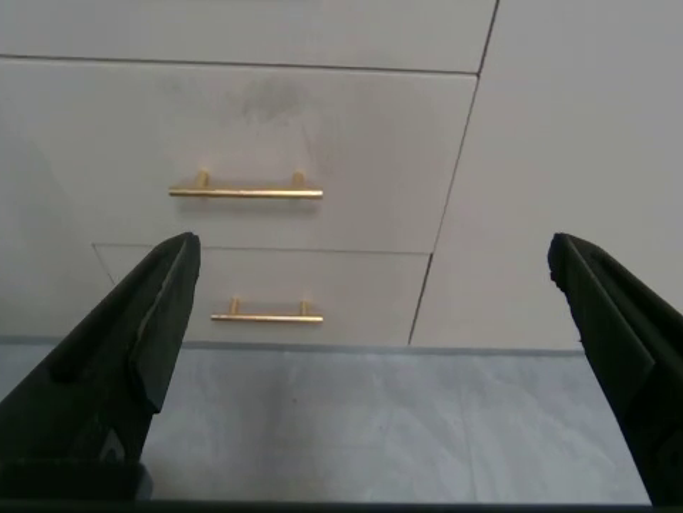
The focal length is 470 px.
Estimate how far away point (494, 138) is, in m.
0.42
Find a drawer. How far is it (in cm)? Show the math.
Pixel: (133, 126)
Endpoints: (42, 151), (454, 163)
Span in pixels = √((454 − 42)² + (163 − 151)²) = 412 px
Actual span ≈ 38.8 cm
Distance from the camera = focal length × actual span / span in pixels = 470 × 38.8 / 412 = 44.3 cm
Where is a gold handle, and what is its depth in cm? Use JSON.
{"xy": [192, 191], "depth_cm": 44.4}
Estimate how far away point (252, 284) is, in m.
0.58
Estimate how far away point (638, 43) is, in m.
0.36
